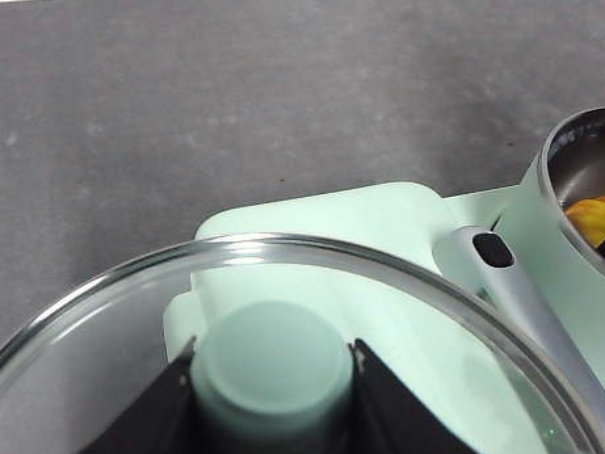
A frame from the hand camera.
Which is at less depth: pixel 582,147 or pixel 373,143? Reply in plain English. Pixel 582,147 sits closer.
Where along the depth axis is pixel 179,255, counting from the camera? Reply in plain English. Roughly 16.7 cm.
What is the depth value of pixel 566,47? Reply in plain English. That's 66.7 cm.
Give me the range from the camera to pixel 163,205. Reply in plain English. About 45.6 cm.
Hey, which is nearer the camera, pixel 381,146 or pixel 185,311? Reply in plain English. Pixel 185,311 sits closer.
How long would a straight line from pixel 373,143 to pixel 566,47 be? Reply in plain English. They're about 28.9 cm apart.
